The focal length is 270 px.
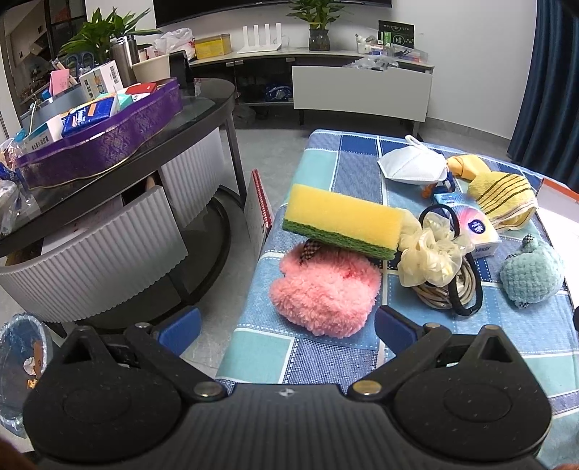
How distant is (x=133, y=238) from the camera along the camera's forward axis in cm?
32.6

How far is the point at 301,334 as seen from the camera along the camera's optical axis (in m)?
0.177

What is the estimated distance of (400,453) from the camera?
0.038 meters

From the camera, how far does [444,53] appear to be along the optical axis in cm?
101.3

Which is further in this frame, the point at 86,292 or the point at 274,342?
the point at 86,292

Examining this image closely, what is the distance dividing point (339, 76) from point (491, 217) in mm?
952

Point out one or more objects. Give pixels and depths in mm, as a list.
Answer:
- yellow-green sponge (344, 221): 143 mm
- blue checked cloth (318, 362): 163 mm
- dark round side table (109, 188): 266 mm

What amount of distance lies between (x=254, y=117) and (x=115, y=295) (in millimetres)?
1293

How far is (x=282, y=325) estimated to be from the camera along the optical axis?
0.598ft

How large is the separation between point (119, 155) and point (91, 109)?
0.072m

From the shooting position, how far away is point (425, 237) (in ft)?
0.518

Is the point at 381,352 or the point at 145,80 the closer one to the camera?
the point at 381,352

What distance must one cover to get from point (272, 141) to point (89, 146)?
3.526 feet

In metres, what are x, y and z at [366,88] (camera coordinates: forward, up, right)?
(0.934, 0.648, 0.303)

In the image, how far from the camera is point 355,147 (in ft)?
1.215

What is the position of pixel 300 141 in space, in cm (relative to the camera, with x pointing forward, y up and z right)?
(120.1, 49.5, 4.0)

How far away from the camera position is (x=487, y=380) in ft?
0.173

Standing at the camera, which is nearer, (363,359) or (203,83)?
(363,359)
